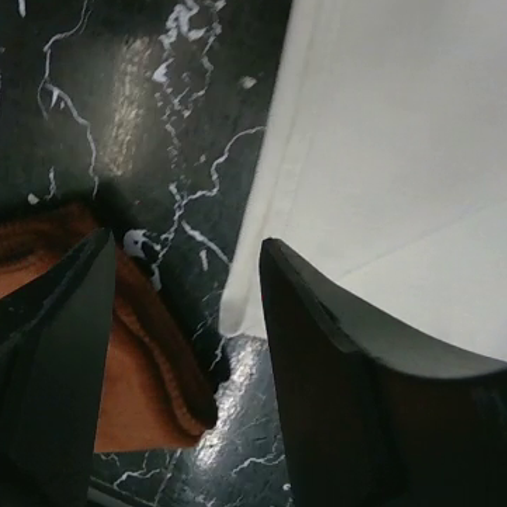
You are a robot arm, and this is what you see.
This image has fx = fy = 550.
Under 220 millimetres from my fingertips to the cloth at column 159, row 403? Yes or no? yes
